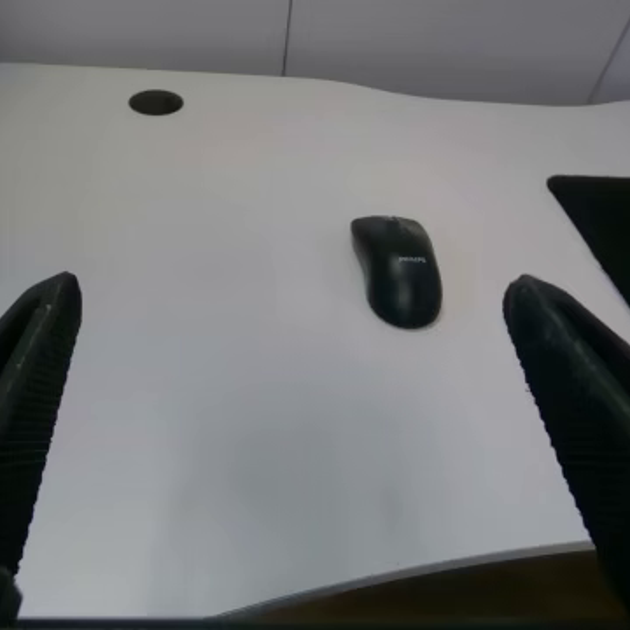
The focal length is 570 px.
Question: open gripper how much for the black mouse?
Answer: I'd put it at 5.2 cm.

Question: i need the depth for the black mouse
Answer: 42.4 cm or so.

